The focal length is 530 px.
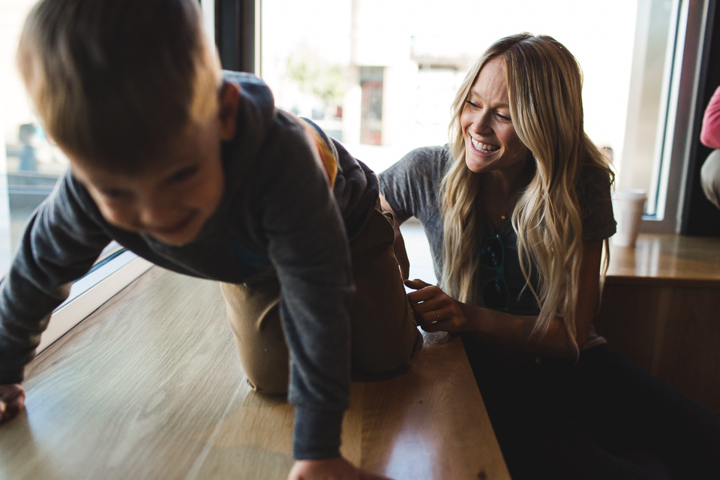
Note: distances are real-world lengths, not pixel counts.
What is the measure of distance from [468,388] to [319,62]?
1.41 meters

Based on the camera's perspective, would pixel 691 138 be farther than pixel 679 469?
Yes

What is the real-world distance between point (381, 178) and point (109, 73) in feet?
3.08

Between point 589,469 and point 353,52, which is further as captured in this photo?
point 353,52

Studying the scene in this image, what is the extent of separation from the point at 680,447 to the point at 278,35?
1709 mm

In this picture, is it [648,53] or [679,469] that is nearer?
[679,469]

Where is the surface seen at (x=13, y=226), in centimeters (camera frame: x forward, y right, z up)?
(99, -65, 2)

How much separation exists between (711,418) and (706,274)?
1.73 ft

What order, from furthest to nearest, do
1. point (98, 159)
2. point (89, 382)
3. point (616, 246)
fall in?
point (616, 246)
point (89, 382)
point (98, 159)

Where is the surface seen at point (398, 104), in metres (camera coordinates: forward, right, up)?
(1.96, 0.14, 0.51)

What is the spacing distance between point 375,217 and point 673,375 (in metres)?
1.13

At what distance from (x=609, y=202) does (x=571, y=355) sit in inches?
13.2

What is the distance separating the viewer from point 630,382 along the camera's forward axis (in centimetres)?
114

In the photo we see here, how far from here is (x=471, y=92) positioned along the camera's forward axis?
108 centimetres

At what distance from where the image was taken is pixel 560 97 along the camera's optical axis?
1.00m

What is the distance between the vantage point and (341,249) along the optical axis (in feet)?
1.86

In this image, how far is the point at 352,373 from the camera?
940 mm

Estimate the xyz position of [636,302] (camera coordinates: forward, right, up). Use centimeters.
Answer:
(145, 76, -17)

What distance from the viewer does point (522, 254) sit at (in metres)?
1.10

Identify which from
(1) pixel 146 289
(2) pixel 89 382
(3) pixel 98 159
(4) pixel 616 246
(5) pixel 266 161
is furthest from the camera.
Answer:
(4) pixel 616 246

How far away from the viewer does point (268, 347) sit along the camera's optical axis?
853 mm

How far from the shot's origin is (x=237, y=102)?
0.53 m

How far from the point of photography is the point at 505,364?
3.75ft
